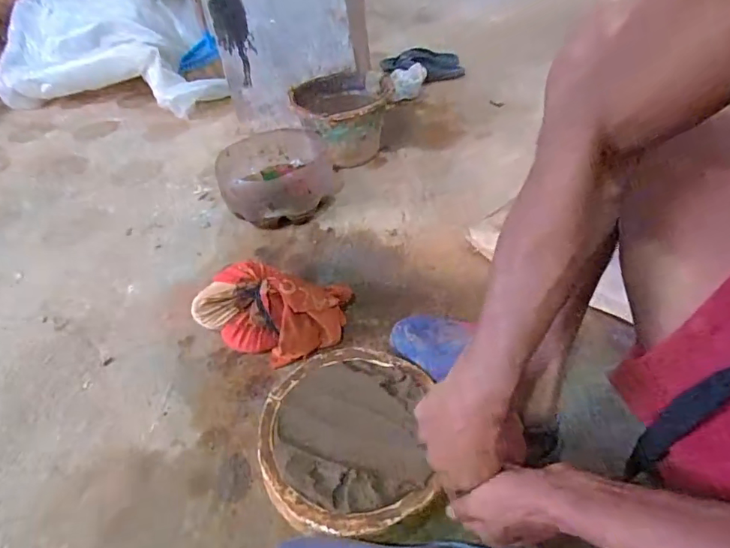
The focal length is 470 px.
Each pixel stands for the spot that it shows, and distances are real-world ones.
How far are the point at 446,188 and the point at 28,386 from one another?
0.851m

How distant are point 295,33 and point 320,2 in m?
0.096

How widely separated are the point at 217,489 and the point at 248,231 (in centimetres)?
52.8

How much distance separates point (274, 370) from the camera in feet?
2.312

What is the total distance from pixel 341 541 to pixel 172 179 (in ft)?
3.303

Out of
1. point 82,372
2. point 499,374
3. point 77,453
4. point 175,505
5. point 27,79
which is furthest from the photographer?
point 27,79

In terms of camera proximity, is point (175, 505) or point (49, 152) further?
point (49, 152)

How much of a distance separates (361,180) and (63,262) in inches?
26.66

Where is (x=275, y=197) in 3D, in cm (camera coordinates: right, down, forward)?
(-18.0, -15.2, 92.7)

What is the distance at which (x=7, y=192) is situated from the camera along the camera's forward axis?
1.181m

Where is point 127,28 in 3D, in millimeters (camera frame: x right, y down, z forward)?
(-794, -820, 1497)

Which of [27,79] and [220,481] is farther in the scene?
[27,79]

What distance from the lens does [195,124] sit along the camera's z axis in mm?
1413

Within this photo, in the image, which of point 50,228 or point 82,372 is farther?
point 50,228

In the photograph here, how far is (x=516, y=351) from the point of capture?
0.402 meters

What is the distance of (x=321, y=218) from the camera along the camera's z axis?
3.261 feet

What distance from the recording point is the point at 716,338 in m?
0.407

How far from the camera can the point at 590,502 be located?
1.246 ft

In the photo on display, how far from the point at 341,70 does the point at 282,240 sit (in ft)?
1.801

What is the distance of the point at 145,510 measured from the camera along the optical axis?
1.842 ft

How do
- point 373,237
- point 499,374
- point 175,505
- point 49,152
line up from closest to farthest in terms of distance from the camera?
point 499,374
point 175,505
point 373,237
point 49,152

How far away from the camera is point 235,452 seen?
614mm

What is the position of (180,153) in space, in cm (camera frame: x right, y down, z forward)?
(-52.8, -34.4, 130.2)
